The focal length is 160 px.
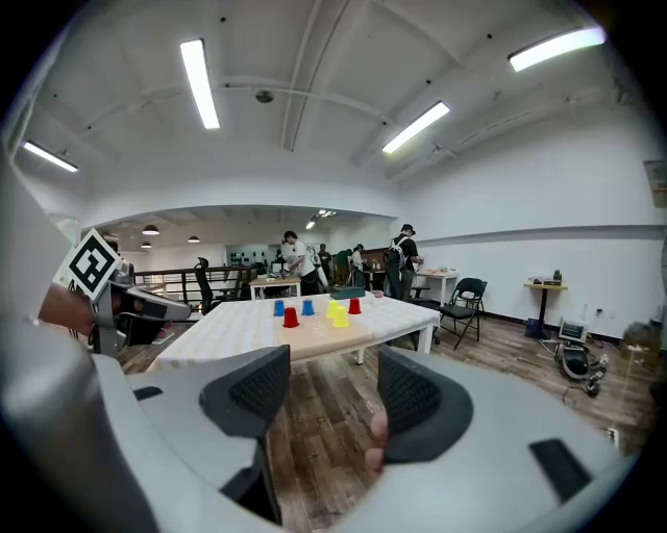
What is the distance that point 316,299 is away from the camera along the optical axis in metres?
1.131

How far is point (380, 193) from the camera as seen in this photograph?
344.9 cm

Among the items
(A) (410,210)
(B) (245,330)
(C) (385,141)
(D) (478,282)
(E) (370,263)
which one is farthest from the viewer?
(E) (370,263)

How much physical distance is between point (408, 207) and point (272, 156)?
312.5 centimetres

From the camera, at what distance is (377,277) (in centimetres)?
399.0

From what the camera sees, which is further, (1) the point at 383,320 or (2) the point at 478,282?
(2) the point at 478,282

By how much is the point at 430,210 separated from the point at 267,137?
3.478 m

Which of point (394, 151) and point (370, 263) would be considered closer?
point (394, 151)

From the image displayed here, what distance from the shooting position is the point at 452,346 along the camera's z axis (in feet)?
4.801

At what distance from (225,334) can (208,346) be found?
0.103m

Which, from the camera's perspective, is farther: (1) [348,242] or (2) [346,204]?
(1) [348,242]

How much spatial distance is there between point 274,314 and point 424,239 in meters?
3.307

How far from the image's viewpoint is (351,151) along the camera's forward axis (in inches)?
110.18

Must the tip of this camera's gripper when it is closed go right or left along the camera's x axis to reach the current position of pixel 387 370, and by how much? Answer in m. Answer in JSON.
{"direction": "right", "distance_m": 0.035}

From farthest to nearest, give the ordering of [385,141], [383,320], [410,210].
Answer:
1. [410,210]
2. [385,141]
3. [383,320]

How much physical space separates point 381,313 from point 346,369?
0.874 meters

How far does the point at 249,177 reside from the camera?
2.397 m

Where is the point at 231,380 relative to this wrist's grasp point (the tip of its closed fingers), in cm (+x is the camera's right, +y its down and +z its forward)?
(-3.4, -1.0, -5.9)

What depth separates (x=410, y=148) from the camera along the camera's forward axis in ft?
7.875

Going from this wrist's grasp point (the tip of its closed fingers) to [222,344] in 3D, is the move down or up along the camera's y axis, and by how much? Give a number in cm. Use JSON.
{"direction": "down", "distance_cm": 19.9}

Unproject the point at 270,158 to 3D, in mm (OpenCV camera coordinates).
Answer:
(-1243, -2114, 2473)

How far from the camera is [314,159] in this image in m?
2.798

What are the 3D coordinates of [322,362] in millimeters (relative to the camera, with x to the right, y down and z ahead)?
(-135, 907, 1411)

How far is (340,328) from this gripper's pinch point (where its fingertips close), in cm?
55.5

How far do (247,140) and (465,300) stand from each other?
15.176ft

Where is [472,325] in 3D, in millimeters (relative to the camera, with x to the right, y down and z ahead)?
(1997, 805, 1809)

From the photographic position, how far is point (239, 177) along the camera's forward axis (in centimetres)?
232.5
